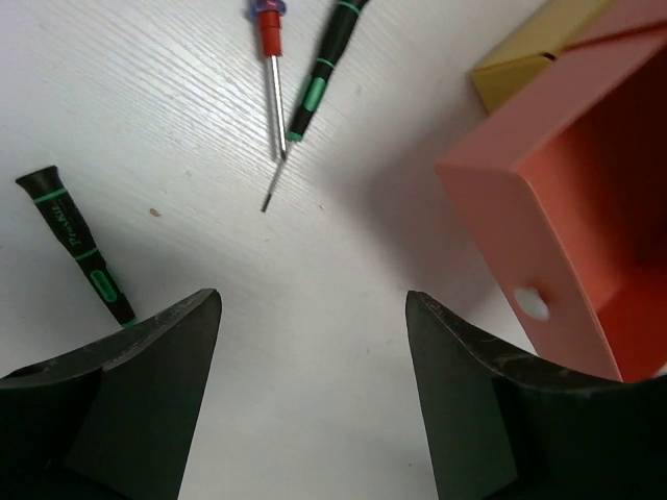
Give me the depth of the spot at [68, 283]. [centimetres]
23.1 cm or so.

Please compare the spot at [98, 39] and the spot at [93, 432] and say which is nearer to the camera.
The spot at [93, 432] is the nearer one.

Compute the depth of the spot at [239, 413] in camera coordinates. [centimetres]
I'd say 29.1 cm.

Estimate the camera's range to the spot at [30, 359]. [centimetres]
Maybe 23.2 cm.

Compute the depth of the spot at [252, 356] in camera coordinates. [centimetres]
That's 28.6 cm.

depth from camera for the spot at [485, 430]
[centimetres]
Looks like 7.4 cm.

